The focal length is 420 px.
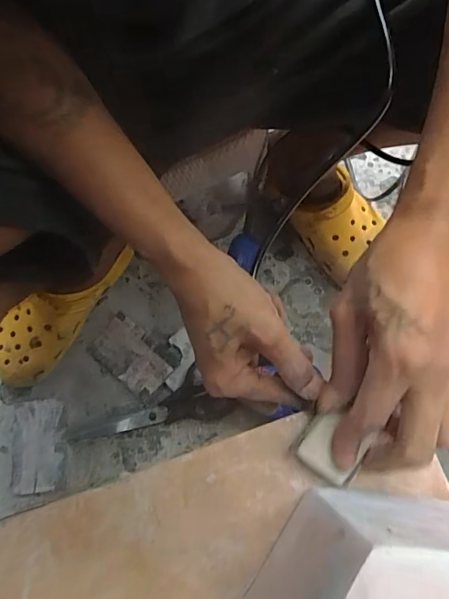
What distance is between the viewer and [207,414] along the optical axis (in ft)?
1.830

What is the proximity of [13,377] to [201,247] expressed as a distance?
0.380 m

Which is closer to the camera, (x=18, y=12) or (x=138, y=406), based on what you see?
(x=18, y=12)

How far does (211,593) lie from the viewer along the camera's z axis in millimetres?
271

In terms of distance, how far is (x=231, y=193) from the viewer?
2.103 feet

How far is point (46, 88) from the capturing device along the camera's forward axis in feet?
0.822

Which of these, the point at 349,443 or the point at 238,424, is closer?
the point at 349,443

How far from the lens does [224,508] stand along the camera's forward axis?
0.283 metres

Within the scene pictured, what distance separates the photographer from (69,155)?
0.261 metres

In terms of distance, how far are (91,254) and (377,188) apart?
0.471 m

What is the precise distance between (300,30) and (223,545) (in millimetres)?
370

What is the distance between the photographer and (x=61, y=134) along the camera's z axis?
0.257 m

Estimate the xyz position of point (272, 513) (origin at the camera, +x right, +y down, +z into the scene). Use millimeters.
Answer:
(32, 143, 284)

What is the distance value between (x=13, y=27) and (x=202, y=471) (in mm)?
297

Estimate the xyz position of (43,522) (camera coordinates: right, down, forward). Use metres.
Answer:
(-0.121, 0.149, 0.282)

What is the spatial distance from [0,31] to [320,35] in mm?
220

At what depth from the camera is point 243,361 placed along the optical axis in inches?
11.01

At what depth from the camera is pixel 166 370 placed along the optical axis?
1.811 feet

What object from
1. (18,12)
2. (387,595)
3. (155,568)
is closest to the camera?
(387,595)

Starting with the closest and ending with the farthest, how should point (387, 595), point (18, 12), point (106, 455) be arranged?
1. point (387, 595)
2. point (18, 12)
3. point (106, 455)

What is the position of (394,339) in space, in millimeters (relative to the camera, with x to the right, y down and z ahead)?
(89, 21, 221)

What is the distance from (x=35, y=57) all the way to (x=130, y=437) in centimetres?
43.9
